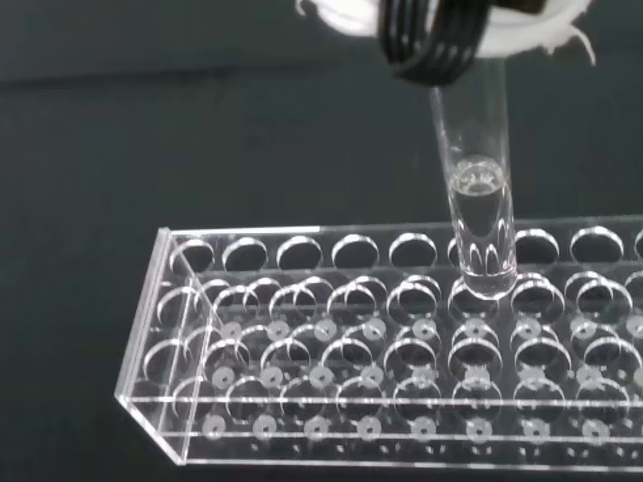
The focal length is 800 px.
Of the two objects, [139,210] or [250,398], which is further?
[139,210]

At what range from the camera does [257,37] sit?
52.4cm

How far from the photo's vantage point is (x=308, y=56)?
19.87 inches

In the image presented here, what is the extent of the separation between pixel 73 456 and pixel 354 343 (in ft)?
0.453

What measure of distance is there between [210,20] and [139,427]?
0.951 feet

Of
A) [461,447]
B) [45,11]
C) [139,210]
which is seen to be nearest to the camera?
[461,447]

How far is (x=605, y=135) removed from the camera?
42.8cm

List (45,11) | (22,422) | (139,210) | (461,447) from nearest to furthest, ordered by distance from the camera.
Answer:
(461,447) < (22,422) < (139,210) < (45,11)

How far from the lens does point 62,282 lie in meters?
0.434

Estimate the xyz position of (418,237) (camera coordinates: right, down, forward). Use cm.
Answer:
(4.4, -0.1, 36.0)

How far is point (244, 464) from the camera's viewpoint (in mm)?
358

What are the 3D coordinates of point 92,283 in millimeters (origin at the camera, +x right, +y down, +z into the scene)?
(-122, 23, 431)

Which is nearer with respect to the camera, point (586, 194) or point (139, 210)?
point (586, 194)

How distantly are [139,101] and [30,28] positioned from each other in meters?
0.129

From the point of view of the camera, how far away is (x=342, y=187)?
1.439ft

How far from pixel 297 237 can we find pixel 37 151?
0.748 feet

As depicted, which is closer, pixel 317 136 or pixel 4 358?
pixel 4 358

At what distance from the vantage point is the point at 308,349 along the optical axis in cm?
37.6

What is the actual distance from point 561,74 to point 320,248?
7.80 inches

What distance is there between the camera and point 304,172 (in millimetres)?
450

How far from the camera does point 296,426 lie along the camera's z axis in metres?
0.360

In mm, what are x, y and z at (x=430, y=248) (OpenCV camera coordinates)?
(51, 3, 375)

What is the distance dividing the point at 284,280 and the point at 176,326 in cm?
5.8
